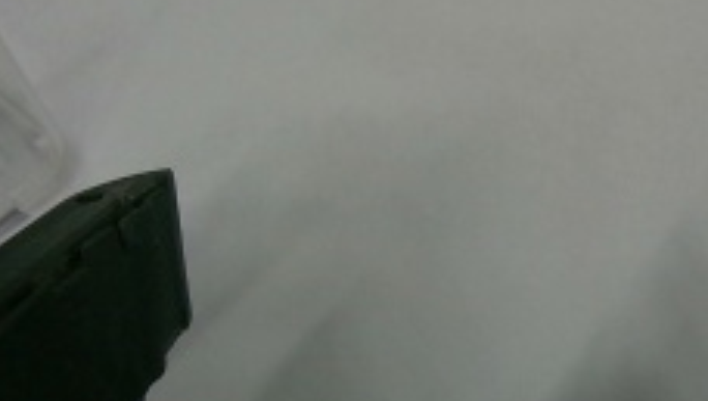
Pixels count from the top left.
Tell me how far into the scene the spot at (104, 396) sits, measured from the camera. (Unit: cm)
7.6 centimetres.
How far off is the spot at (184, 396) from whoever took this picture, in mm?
117 millimetres.
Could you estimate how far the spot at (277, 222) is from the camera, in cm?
13.2 centimetres.
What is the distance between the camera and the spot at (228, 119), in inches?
5.6 inches.
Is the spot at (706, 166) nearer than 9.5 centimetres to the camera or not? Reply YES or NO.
NO.
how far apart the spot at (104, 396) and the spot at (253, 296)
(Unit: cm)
4.9 centimetres.
